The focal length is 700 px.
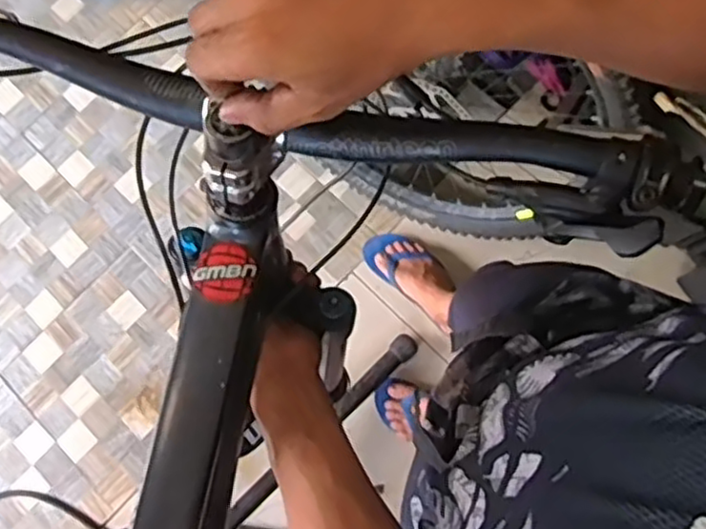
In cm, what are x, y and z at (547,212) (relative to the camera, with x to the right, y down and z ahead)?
(11.6, -3.2, 42.9)

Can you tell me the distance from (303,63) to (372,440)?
118.7 cm

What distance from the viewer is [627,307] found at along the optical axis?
575mm

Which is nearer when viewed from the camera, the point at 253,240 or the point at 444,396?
the point at 253,240

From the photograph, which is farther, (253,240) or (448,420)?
(448,420)

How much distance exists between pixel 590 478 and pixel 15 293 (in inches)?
57.35

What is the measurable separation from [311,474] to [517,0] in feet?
1.122

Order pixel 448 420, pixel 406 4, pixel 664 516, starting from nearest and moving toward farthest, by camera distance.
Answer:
pixel 664 516, pixel 406 4, pixel 448 420

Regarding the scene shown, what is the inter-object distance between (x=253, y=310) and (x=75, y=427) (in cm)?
114.7

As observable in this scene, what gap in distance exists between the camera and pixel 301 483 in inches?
19.77

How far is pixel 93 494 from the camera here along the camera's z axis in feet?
4.668

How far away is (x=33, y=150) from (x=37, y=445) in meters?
0.667

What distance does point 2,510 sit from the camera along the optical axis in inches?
56.05

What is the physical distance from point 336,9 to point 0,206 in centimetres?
146.1

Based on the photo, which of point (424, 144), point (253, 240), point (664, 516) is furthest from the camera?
point (253, 240)

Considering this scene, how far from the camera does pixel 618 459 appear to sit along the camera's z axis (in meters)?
0.316

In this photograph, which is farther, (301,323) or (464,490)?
(301,323)

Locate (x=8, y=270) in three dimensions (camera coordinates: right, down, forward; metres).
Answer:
(-0.777, 0.012, 1.518)

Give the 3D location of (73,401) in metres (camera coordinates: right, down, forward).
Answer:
(-0.603, 0.294, 1.471)

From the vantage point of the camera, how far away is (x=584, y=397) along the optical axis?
37.5 centimetres

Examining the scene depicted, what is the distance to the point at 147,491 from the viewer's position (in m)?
0.420

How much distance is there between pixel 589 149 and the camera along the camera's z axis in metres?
0.400

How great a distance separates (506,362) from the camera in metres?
0.579
